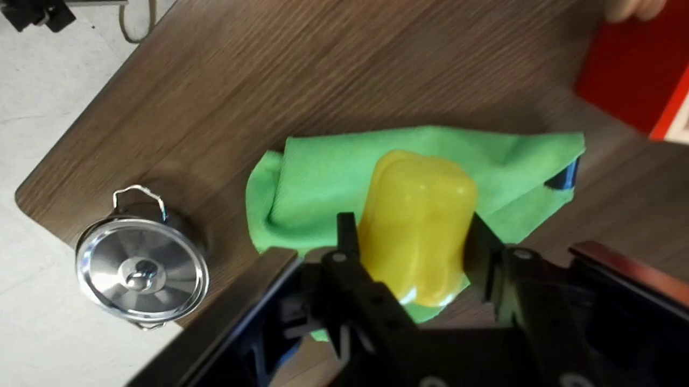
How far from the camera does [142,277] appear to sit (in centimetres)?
30.1

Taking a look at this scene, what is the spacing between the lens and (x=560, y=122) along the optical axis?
269mm

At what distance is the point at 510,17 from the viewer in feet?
0.789

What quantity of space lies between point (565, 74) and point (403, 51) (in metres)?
0.106

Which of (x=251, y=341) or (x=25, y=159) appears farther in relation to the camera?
(x=25, y=159)

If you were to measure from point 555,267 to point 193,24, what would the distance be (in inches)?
9.63

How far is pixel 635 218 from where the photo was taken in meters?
0.302

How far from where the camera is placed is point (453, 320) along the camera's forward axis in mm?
359

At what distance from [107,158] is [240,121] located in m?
0.109

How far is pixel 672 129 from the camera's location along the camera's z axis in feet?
0.576

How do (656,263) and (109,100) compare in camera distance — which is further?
(656,263)

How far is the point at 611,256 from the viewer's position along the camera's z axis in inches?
4.83

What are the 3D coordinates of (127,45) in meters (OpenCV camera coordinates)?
(-0.511, -0.352, 0.926)

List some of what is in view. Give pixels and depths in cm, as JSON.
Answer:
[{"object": "lobed yellow pepper", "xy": [417, 217], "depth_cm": 14.7}, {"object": "red wooden drawer", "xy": [638, 69], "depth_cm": 19.6}]

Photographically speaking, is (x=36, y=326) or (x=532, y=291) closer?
(x=532, y=291)

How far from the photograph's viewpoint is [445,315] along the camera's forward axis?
35.7 cm

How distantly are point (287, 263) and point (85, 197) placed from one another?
10.75 inches

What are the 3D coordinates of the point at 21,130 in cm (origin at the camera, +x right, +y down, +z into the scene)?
(-82.4, -16.4, 100.6)
